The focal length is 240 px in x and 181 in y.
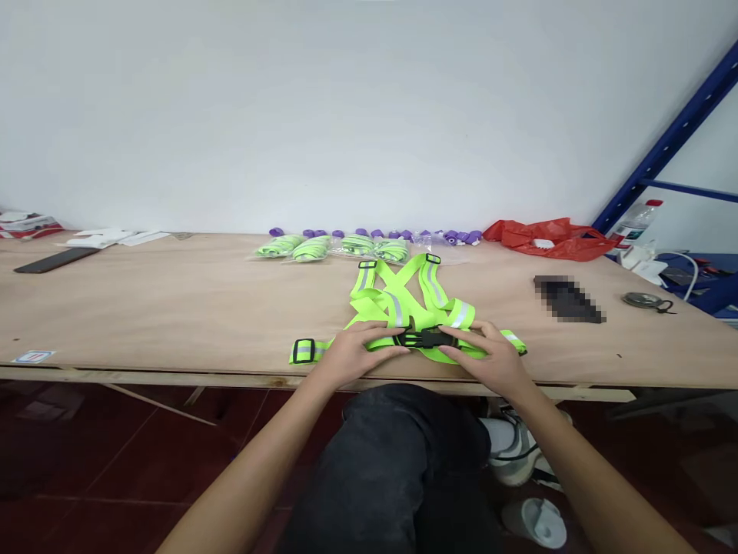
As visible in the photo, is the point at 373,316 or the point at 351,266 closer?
the point at 373,316

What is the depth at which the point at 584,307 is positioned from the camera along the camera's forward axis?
457 millimetres

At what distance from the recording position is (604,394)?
0.44 m

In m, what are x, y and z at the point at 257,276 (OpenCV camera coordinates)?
(-0.270, -0.001, 0.590)

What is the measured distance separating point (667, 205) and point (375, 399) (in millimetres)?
1029

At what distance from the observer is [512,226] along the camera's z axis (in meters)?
0.69

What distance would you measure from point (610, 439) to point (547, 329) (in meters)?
1.23

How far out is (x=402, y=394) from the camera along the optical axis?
14.99 inches

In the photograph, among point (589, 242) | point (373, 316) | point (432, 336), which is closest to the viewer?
point (432, 336)

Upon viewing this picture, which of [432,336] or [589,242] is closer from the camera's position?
[432,336]

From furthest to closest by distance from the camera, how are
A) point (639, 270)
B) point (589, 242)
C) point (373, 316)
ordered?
point (589, 242) → point (639, 270) → point (373, 316)

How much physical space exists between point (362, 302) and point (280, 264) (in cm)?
31.9

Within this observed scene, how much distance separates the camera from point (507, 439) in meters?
0.53

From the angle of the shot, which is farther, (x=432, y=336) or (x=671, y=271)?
(x=671, y=271)

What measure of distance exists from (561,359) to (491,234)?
0.53 metres

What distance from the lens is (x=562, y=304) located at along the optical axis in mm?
466

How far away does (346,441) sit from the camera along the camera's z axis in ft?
1.09

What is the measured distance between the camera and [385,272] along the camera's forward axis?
23.09 inches

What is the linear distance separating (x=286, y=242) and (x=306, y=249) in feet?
0.27

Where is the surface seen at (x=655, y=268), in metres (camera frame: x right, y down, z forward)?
(0.752, -0.031, 0.595)

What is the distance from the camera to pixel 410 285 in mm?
544

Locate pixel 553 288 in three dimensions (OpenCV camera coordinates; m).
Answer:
(0.385, 0.032, 0.481)

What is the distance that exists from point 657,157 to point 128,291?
1.33 m
